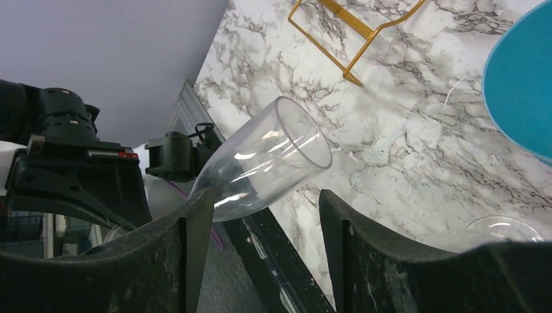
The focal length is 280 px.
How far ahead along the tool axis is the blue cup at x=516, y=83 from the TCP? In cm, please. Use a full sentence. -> In the pointing direction, the distance still to close between the jaws and the blue cup at x=516, y=83 is 5.4 cm.
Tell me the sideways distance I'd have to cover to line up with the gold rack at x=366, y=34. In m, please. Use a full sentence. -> The off-center distance of the gold rack at x=366, y=34 from the gripper centerline is 0.111 m to the right.
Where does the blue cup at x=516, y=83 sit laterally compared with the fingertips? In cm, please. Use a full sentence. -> Laterally, the blue cup at x=516, y=83 lies away from the gripper tips by 14.2 cm to the right.
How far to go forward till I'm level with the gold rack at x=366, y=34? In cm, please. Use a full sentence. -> The approach-axis offset between the TCP and the gold rack at x=366, y=34 is 24.2 cm.
